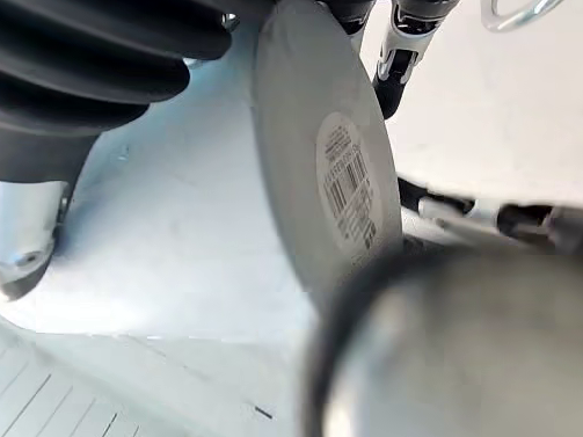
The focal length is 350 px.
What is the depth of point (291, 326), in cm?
8.5
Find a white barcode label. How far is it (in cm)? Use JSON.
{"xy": [349, 194], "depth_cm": 10.1}
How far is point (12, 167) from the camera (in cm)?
6.6
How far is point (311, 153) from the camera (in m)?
0.09
